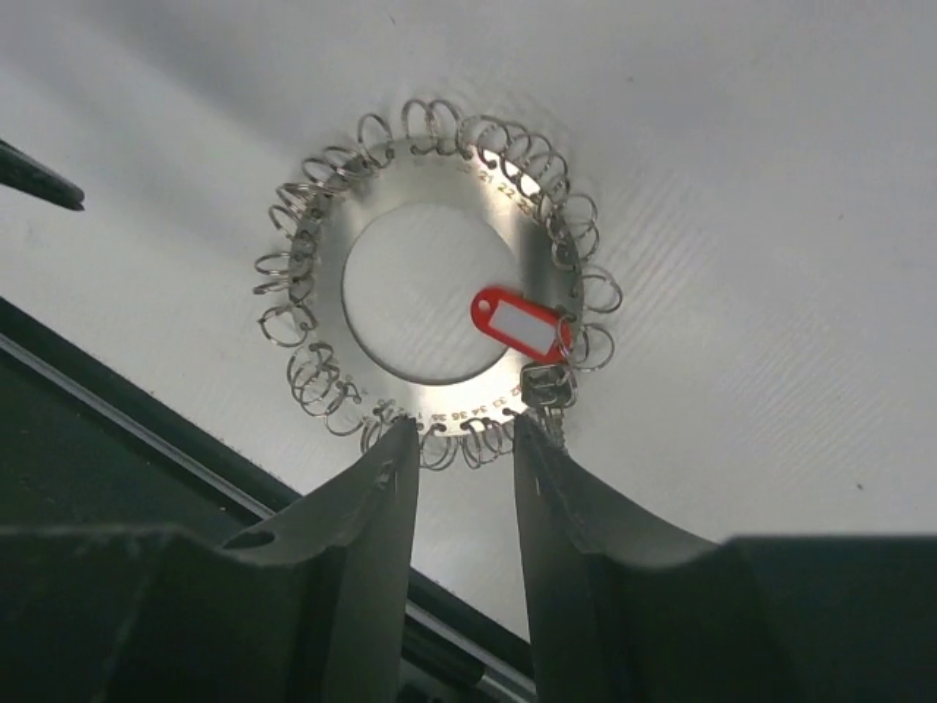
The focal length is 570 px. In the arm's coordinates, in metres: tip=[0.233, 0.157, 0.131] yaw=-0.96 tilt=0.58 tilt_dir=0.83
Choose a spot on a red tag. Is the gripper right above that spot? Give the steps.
Red tag: at (520, 322)
Going straight down, the gripper lands at: (504, 317)
Error right in the picture ≈ 0.007 m
Error up in the picture ≈ -0.002 m
Picture right, in the arm's axes = (cos(yaw), sin(yaw)) = (cos(-0.96), sin(-0.96)) = (0.574, -0.819)
Picture up, in the arm's axes = (-sin(yaw), cos(yaw)) = (0.819, 0.574)
Move = error right × picture right + error up × picture up = 0.007 × (0.574, -0.819) + (-0.002) × (0.819, 0.574) = (0.002, -0.007) m
Target = tip + move = (0.233, 0.157) + (0.002, -0.007) = (0.235, 0.150) m
Distance to move = √(0.002² + (-0.007)²) = 0.007 m
Lined up (within 0.02 m)? 0.007 < 0.02, so yes
